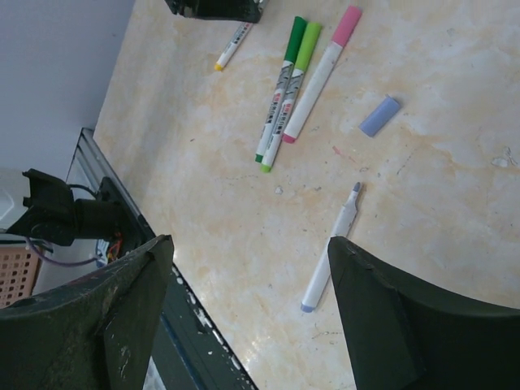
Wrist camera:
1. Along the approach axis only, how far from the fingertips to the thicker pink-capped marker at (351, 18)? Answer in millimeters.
199
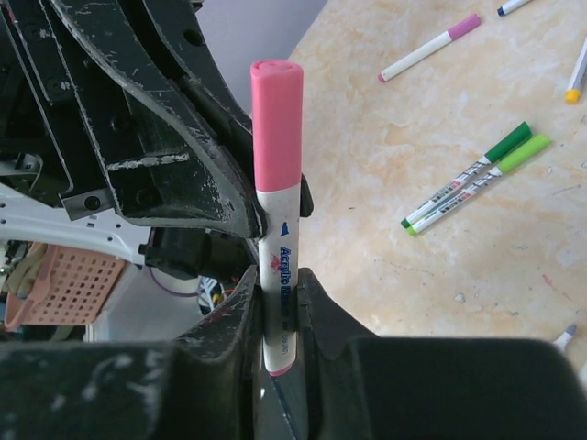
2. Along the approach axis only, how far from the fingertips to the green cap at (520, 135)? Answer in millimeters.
177
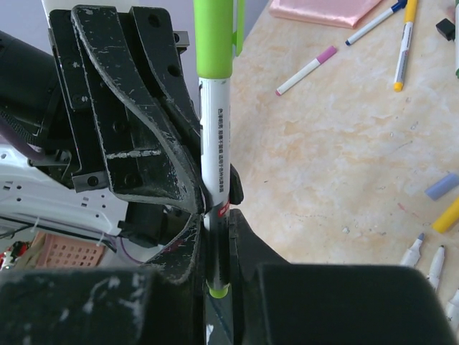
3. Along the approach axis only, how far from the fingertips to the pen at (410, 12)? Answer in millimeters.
323
